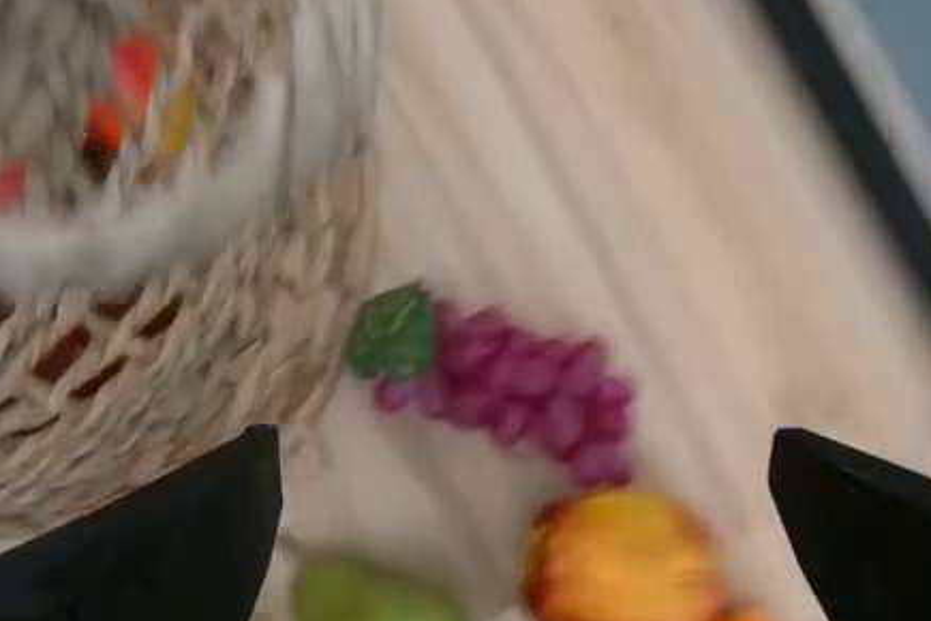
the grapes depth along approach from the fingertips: 18.4 cm
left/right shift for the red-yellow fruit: right 5.2 cm
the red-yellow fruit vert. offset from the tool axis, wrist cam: down 13.7 cm
